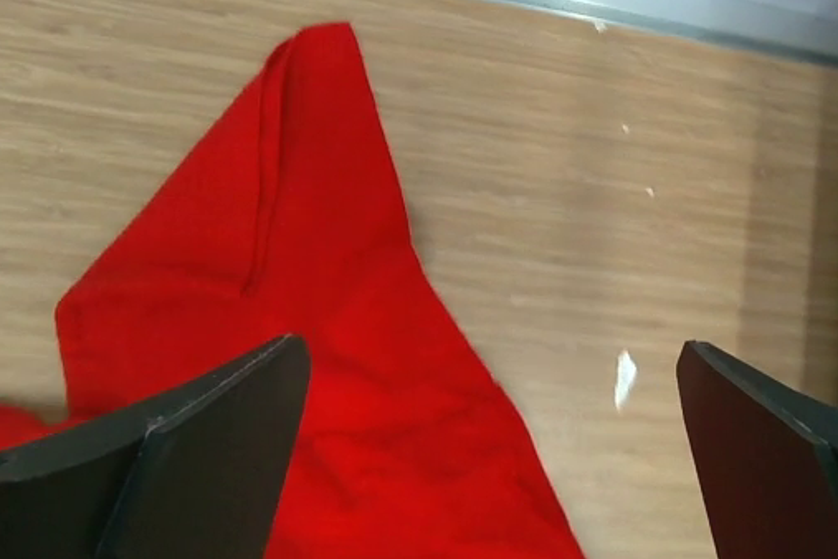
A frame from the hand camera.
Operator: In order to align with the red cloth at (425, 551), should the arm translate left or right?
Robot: Left
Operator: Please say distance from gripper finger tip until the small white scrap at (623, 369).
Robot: 21.2 cm
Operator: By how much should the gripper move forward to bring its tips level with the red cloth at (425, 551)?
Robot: 1.8 cm
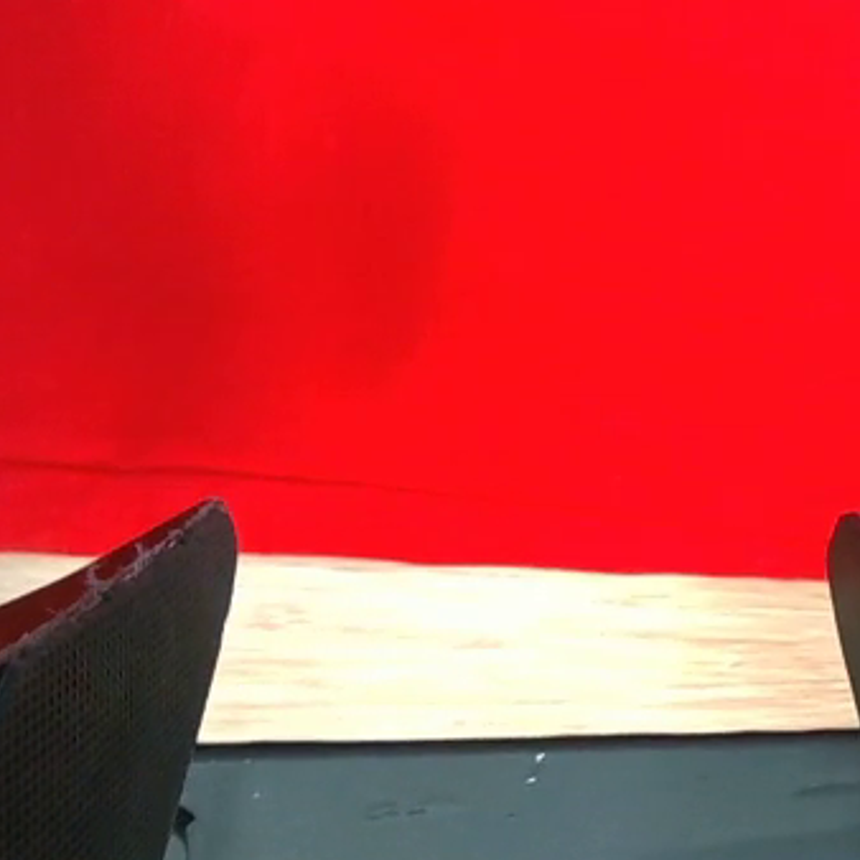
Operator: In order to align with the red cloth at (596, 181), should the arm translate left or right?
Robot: Right
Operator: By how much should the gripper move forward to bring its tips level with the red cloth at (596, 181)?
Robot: 9.4 cm
